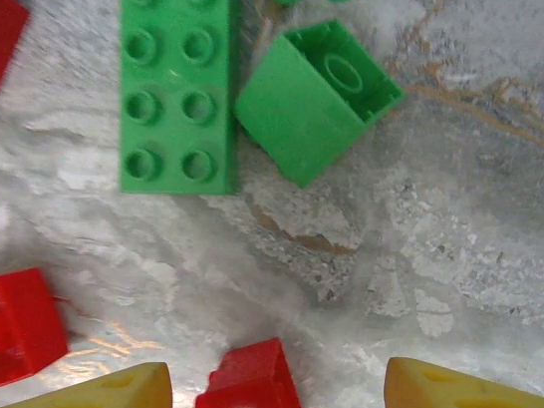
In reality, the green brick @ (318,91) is 4.1 centimetres wide.
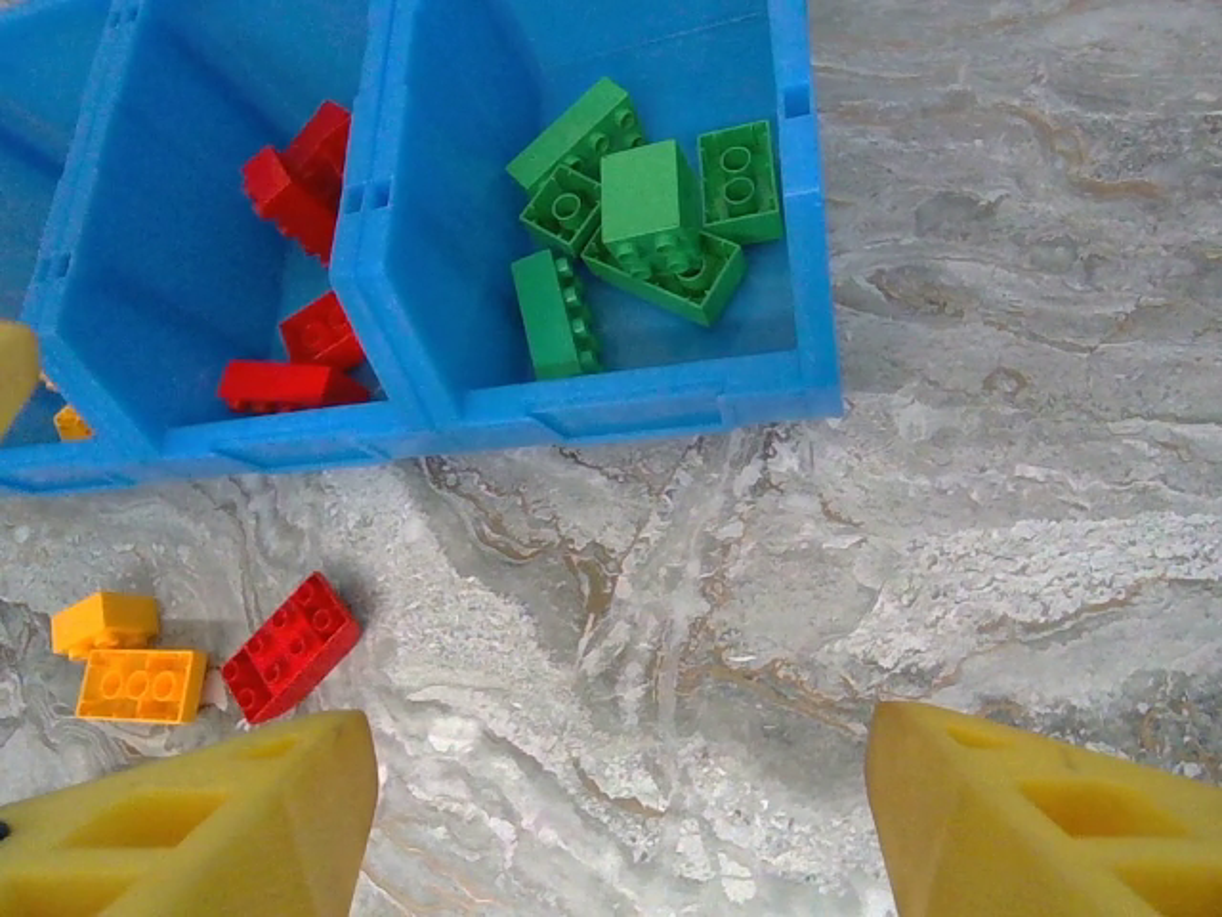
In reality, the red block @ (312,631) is 3.6 centimetres wide.
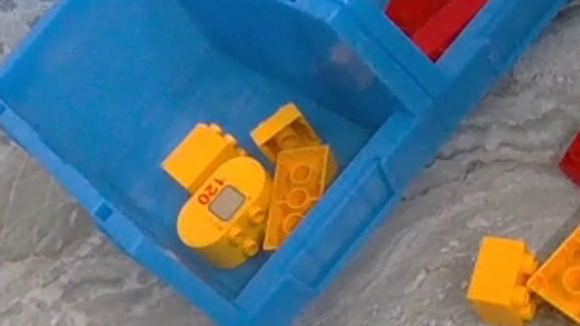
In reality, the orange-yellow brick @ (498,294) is 2.4 centimetres wide.
